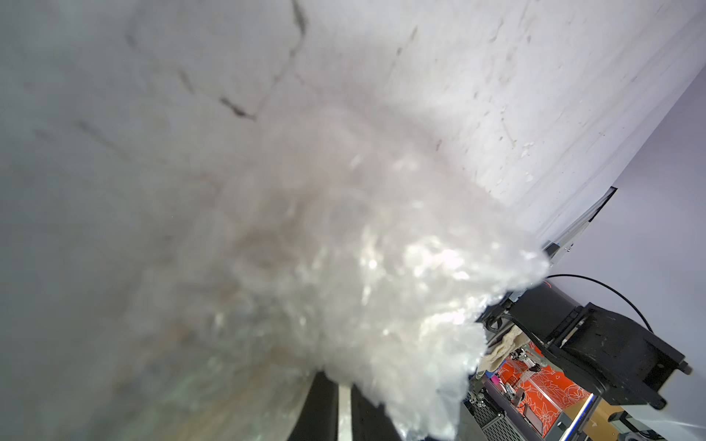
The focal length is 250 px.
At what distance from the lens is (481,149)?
9.2cm

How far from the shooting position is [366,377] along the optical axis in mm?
73

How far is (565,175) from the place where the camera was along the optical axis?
181mm

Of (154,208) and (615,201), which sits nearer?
(154,208)

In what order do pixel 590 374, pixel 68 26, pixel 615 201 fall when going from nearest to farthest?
pixel 68 26
pixel 590 374
pixel 615 201

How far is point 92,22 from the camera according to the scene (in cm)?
3.0

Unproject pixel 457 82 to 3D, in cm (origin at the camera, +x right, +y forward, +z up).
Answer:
(2.9, 6.6, 3.4)

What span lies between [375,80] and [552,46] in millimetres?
72

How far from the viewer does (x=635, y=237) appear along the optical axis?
44.2 cm

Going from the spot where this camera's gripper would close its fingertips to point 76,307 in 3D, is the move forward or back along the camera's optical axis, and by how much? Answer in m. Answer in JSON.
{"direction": "back", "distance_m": 0.050}

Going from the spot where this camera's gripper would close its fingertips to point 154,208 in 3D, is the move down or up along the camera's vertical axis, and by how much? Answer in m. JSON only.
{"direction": "up", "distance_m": 0.052}

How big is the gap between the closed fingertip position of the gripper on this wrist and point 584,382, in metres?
0.367

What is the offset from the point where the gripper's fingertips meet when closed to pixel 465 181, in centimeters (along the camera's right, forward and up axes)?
(4.5, 0.2, 6.4)

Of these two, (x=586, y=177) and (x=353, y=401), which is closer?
(x=353, y=401)

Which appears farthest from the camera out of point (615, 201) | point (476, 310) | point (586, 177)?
point (615, 201)

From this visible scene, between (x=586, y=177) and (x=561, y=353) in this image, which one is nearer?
(x=586, y=177)

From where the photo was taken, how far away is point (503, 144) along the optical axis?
100 mm

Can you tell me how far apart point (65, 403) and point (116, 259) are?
4.1cm

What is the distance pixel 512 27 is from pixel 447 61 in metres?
0.024

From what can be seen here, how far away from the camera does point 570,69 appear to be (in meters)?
0.095

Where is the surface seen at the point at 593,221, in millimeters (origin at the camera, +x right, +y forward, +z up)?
(472, 476, -8)

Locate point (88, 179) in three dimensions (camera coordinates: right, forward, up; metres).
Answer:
(-0.039, 0.037, 0.005)

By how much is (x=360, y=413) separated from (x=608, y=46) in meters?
0.158

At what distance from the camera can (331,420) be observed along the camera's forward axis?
0.205 ft

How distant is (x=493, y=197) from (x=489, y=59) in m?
0.072

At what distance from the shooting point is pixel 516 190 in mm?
141

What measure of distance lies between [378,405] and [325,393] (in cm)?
1.5
